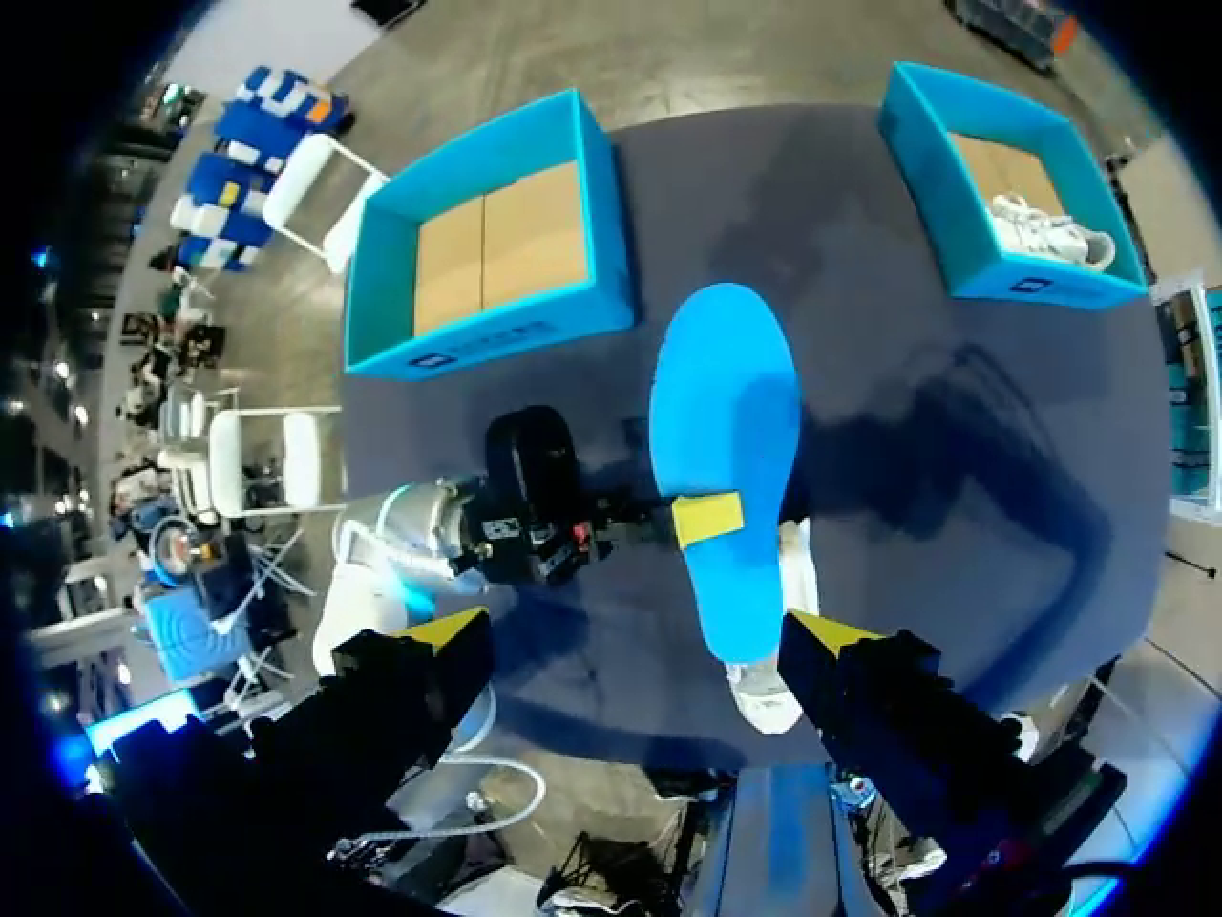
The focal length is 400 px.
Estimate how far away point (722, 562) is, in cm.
24.3
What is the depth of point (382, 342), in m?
0.487
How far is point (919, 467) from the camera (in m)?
0.393
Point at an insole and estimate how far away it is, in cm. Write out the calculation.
Location: (724, 449)
Opposite edges: (653, 475), (791, 475)
Size in the image = 791 - 653 = 138 px
True size ~ 8.1 cm
Distance = focal length * true size / size in the image = 400 * 8.1 / 138 = 23.5 cm
